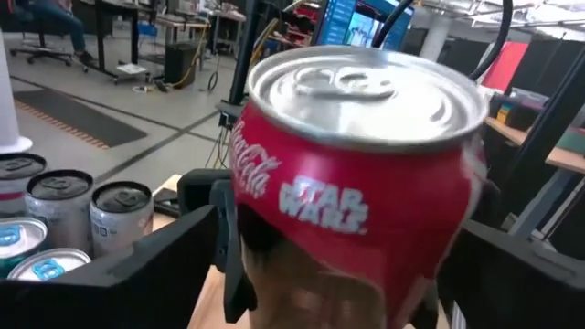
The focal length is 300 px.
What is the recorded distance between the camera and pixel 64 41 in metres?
4.396

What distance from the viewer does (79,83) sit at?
11.249ft

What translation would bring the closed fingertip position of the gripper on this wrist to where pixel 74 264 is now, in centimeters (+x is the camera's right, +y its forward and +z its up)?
(-19.4, 13.5, -6.2)

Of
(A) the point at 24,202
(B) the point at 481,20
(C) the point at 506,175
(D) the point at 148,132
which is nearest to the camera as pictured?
(A) the point at 24,202

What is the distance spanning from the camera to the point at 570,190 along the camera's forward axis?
1995 mm

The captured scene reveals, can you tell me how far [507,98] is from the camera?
2423mm

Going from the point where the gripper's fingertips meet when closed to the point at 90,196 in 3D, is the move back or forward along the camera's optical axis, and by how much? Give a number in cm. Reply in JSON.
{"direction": "forward", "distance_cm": 18.0}

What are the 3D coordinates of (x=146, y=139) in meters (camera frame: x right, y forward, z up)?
(-1.361, 2.704, 0.257)

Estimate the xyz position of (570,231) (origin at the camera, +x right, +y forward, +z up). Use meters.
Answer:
(1.872, 1.991, -0.437)

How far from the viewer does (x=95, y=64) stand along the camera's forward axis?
3878 millimetres

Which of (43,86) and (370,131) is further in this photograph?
(43,86)

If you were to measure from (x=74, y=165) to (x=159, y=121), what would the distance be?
1073 mm

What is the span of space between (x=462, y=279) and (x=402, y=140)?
5.2cm

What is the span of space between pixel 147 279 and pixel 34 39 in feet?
19.093

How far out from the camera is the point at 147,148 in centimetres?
256.9

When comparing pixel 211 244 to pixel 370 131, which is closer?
pixel 370 131

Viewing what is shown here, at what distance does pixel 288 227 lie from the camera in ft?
0.238

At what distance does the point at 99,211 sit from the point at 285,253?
10.73 inches

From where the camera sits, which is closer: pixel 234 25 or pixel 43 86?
pixel 43 86

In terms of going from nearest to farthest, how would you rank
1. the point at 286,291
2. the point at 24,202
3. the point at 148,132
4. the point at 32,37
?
1. the point at 286,291
2. the point at 24,202
3. the point at 148,132
4. the point at 32,37

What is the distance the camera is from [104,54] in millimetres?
3857

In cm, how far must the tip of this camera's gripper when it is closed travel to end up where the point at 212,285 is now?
54.8

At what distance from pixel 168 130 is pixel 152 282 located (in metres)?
3.178

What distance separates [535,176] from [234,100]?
0.947 metres

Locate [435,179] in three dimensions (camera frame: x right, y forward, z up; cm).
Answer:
(3.0, 6.4, -0.3)

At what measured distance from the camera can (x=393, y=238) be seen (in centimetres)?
6.7

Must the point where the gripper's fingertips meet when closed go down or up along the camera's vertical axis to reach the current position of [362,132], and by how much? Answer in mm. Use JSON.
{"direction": "up", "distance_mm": 27}
